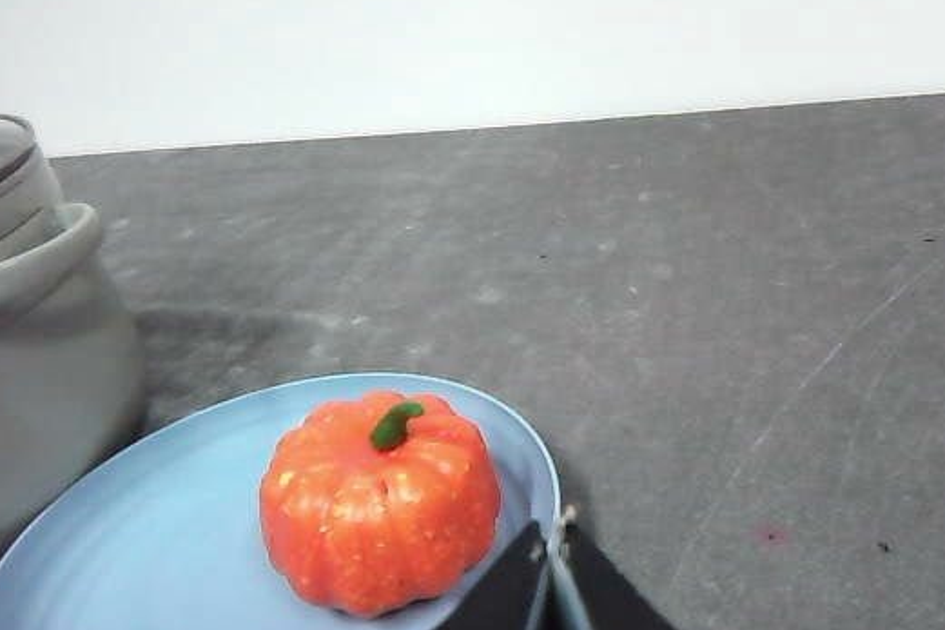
What gripper opening do I need for the pumpkin at pixel (379, 505) (millimetres)? No need to be exact. Format: JSON
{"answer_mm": 78}
As seen in the photo, which lies farther from the camera: the plate at pixel (156, 570) or the pumpkin at pixel (379, 505)? Format: JSON
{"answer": "plate"}
The plate at pixel (156, 570) is how far from the pumpkin at pixel (379, 505) (millimetres)? No need to be exact. Format: JSON
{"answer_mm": 118}
